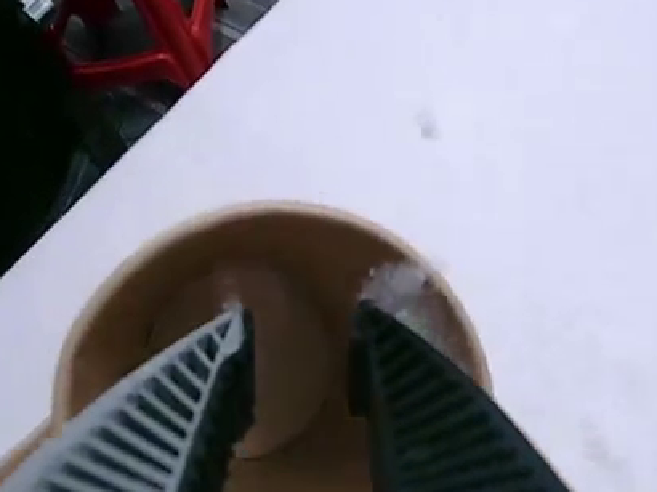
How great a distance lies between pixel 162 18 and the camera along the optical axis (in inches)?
48.16

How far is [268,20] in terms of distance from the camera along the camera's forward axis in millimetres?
493

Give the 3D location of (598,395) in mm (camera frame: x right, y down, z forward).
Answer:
(118, 65, 331)

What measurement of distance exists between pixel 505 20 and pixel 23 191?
524 mm

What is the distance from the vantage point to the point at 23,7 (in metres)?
0.684

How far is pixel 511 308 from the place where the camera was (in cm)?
35.8

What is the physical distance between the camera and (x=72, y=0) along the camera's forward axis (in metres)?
1.385

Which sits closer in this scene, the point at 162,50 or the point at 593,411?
the point at 593,411

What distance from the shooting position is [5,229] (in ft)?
2.377

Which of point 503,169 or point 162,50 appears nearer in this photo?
point 503,169

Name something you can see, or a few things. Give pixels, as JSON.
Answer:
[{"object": "brown paper cup", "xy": [263, 292]}]

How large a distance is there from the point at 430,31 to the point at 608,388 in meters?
0.241

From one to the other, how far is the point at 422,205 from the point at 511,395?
111mm

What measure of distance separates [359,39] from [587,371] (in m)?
0.249

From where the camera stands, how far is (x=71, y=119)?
2.423 feet

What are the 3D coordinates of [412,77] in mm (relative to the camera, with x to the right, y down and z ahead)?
(52, -103, 440)

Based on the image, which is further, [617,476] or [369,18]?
[369,18]

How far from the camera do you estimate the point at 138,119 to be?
1.366 metres
